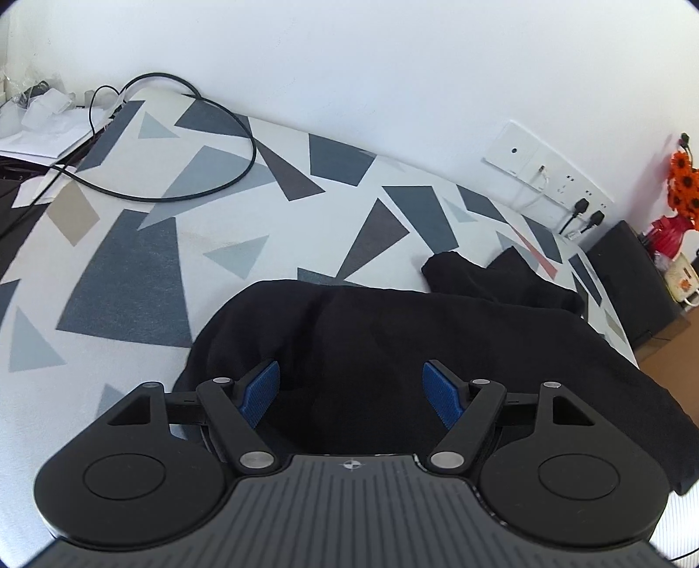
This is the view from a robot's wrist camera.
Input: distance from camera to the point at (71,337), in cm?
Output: 16.6 cm
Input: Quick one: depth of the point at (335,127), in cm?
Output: 45.2 cm
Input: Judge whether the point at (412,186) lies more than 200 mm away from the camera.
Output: yes
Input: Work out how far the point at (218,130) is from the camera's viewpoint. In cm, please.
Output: 36.8 cm
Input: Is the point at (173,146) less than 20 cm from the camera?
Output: no
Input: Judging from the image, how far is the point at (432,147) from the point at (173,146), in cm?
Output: 38.7 cm
